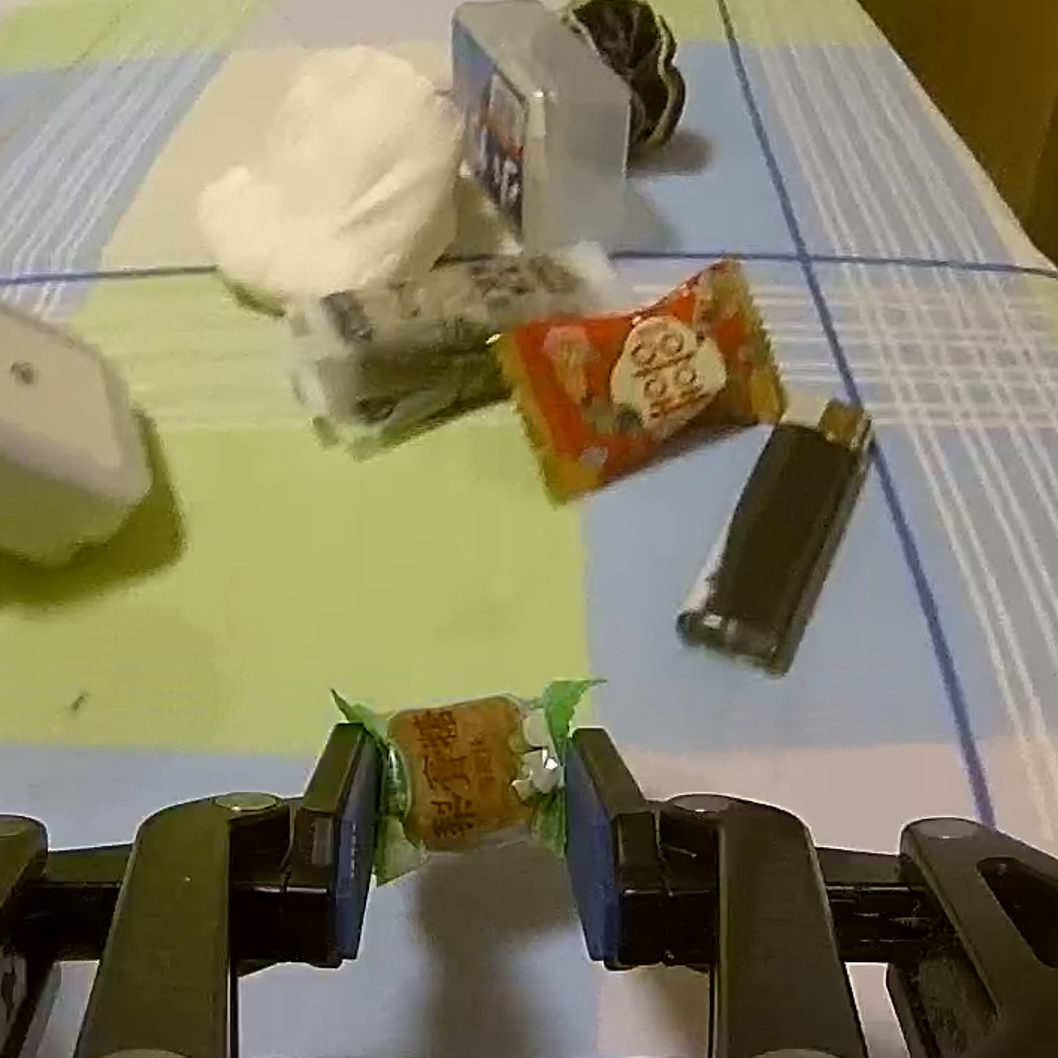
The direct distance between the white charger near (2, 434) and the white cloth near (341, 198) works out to 0.131 m.
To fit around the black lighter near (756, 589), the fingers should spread 0.023 m.
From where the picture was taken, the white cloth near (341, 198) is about 0.307 m away.
